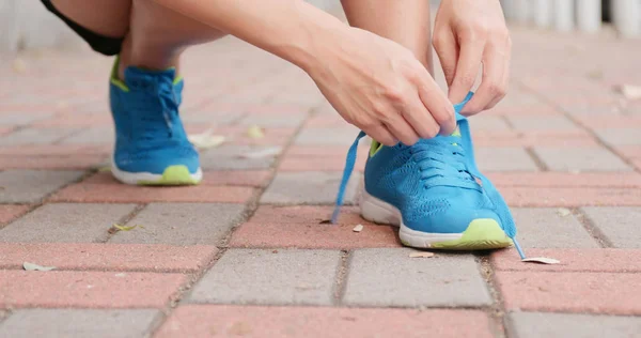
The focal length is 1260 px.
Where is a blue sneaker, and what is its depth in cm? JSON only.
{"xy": [433, 194], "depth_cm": 96.9}
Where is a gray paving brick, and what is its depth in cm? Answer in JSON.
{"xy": [270, 277], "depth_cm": 88.9}
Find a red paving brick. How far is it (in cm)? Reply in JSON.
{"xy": [153, 194], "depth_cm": 114.1}
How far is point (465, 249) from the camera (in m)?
0.954
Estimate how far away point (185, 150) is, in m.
1.176
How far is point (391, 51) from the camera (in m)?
0.871
